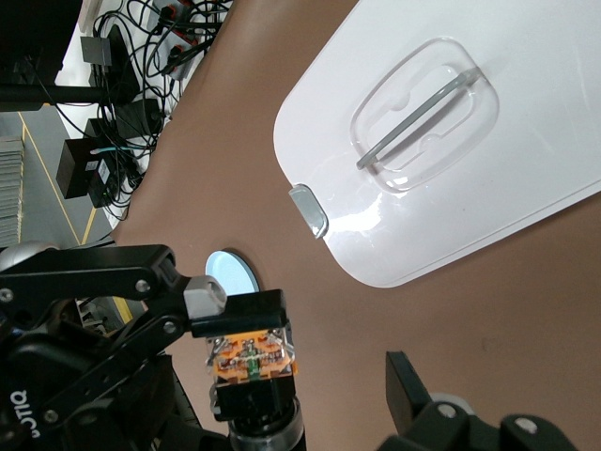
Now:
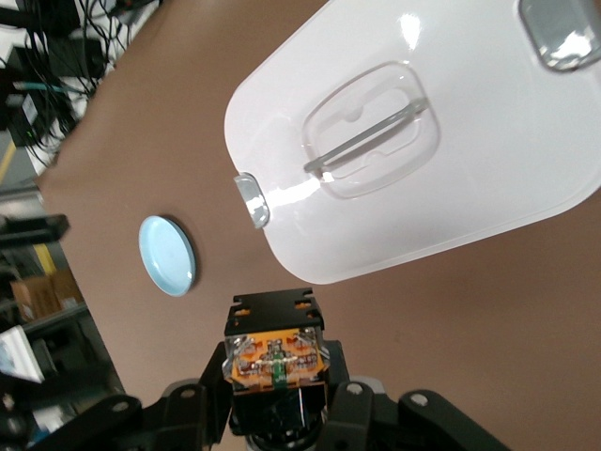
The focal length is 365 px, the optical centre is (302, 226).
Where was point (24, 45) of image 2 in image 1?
[97, 116]
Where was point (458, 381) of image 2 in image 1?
[567, 391]
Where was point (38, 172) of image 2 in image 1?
[113, 226]
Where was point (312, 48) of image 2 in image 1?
[350, 48]
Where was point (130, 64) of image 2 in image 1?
[184, 112]
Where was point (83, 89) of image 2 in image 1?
[146, 145]
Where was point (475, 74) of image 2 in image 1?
[528, 28]
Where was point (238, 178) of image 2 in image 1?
[292, 191]
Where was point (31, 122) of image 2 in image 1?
[105, 183]
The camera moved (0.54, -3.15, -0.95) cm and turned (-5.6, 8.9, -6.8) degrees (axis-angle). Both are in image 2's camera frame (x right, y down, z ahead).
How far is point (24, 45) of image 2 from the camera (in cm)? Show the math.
In image 1: (97, 116)
Lens distortion: small
Without the rotation = (97, 116) rotated by (5.6, -8.9, 6.8) degrees = (23, 30)
Parallax in y = 30 − 45 = -15 px
Pixels from centre = 30 − 226 = -196 px
Depth = (focal length × move down − pixels from centre × move ahead) / parallax = (365 × (-3.15) − (-196) × (-0.95)) / (-15) = (-1149.75 − 186.2) / (-15) = -1335.95 / (-15) = 89.1 cm
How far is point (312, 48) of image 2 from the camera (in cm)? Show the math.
In image 1: (350, 48)
Lens distortion: small
Without the rotation = (350, 48) rotated by (5.6, -8.9, 6.8) degrees = (318, 8)
Parallax in y = 8 − 48 = -40 px
Pixels from centre = 8 − 226 = -218 px
Depth = (focal length × move down − pixels from centre × move ahead) / parallax = (365 × (-3.15) − (-218) × (-0.95)) / (-40) = (-1149.75 − 207.1) / (-40) = -1356.85 / (-40) = 33.9 cm
